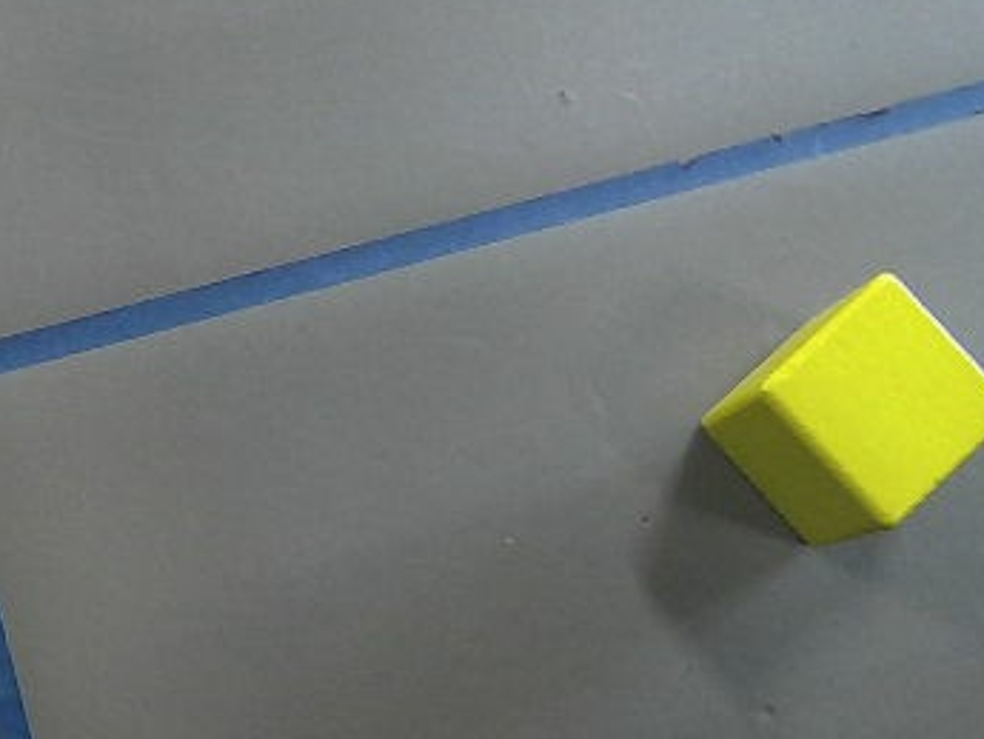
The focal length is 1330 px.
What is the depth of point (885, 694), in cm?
38.2
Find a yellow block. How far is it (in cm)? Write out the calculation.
Position in the image: (868, 403)
Edges: (770, 498), (948, 334)
Apparent size = sqrt((948 - 770)^2 + (498 - 334)^2) = 242 px
Actual size ≈ 6.3 cm
Depth = focal length * actual size / apparent size = 1330 * 6.3 / 242 = 34.6 cm
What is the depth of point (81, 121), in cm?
39.0
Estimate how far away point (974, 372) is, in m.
0.346
